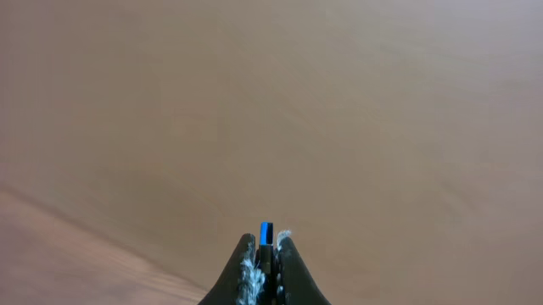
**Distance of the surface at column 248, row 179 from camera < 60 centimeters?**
yes

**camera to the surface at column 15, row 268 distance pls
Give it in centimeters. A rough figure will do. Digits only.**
41

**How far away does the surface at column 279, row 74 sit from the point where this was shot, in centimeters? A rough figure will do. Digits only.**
38

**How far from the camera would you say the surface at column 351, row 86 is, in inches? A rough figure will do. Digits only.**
15

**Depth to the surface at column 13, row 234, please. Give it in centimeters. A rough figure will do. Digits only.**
43

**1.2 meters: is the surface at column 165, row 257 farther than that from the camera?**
no

